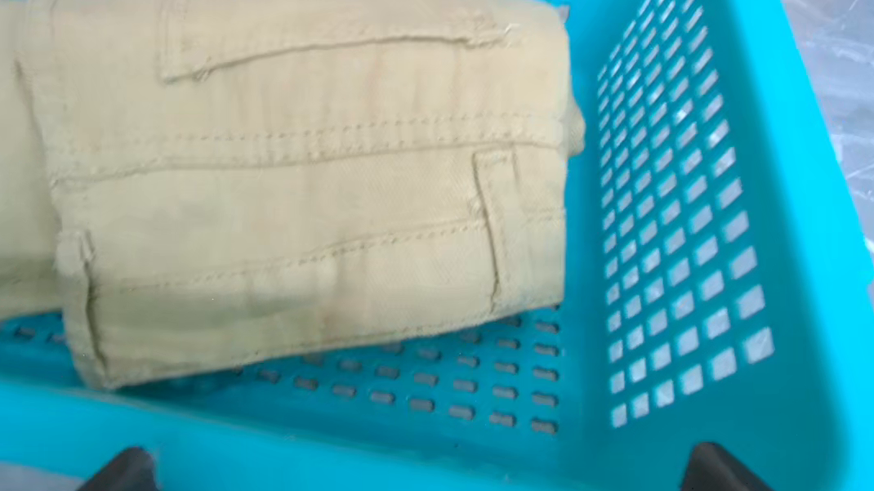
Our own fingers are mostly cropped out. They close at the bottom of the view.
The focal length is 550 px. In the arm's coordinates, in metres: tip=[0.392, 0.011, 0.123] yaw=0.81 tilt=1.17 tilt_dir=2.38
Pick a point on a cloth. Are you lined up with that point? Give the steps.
Cloth: at (296, 158)
Where the gripper would land, going straight down: (425, 481)
Offset right in the picture ≈ -0.046 m
Offset up in the picture ≈ 0.104 m
Picture right, in the arm's axes = (cos(yaw), sin(yaw)) = (cos(0.81), sin(0.81)) = (0.689, 0.724)
Picture up, in the arm's axes = (-sin(yaw), cos(yaw)) = (-0.724, 0.689)
Move = offset right × picture right + offset up × picture up = -0.046 × (0.689, 0.724) + 0.104 × (-0.724, 0.689) = (-0.107, 0.038) m
Goal = tip + move = (0.392, 0.011) + (-0.107, 0.038) = (0.285, 0.049) m
Distance to move = √((-0.107)² + 0.038²) = 0.114 m
Lined up (within 0.02 m)? 0.114 ≥ 0.02, so no
